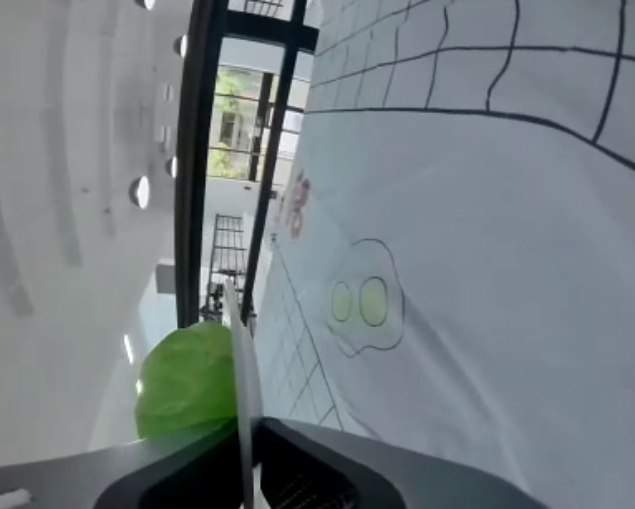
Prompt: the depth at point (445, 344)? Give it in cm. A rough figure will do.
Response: Approximately 15 cm

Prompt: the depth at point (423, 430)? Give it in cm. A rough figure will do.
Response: Approximately 15 cm

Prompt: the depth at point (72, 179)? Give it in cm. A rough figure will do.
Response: Approximately 269 cm

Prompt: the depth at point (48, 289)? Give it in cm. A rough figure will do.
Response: Approximately 227 cm

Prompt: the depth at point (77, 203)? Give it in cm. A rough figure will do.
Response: Approximately 287 cm

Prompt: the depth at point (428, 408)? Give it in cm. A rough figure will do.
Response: Approximately 15 cm

